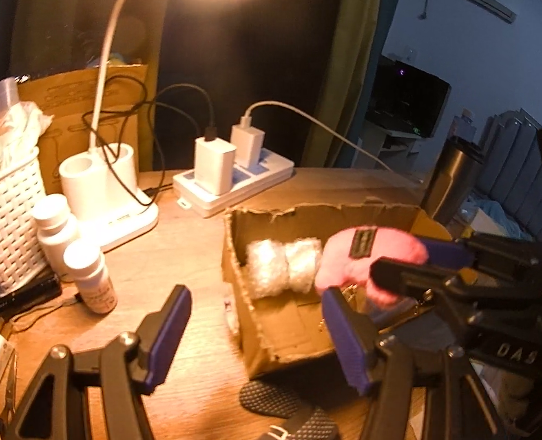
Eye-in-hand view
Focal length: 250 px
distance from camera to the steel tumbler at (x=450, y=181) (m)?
0.355 m
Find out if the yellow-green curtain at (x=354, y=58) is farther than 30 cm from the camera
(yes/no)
yes
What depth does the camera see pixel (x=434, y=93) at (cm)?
129.1 cm
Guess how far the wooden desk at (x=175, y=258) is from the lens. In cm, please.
23.5 cm
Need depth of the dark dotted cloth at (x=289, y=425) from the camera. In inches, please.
4.7 in
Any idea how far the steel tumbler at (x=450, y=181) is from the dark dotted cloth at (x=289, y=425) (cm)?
43.5 cm
